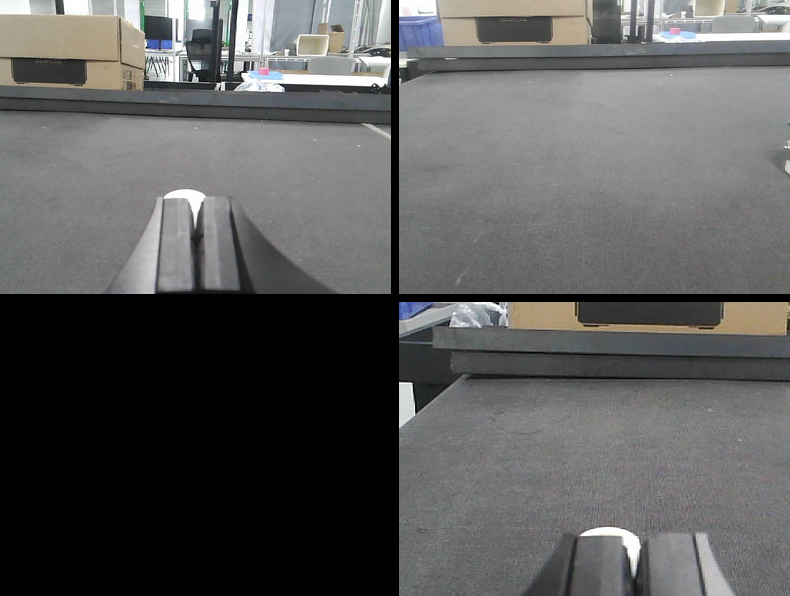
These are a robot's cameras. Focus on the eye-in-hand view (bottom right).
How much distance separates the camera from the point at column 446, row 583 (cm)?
~41.1 cm.
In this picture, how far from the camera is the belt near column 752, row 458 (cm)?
~61.8 cm.
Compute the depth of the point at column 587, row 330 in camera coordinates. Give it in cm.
~90.6 cm.
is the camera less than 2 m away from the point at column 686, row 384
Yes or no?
Yes.
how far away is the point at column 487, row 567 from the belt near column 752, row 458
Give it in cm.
~32.3 cm.
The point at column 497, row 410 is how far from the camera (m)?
~0.785 m.
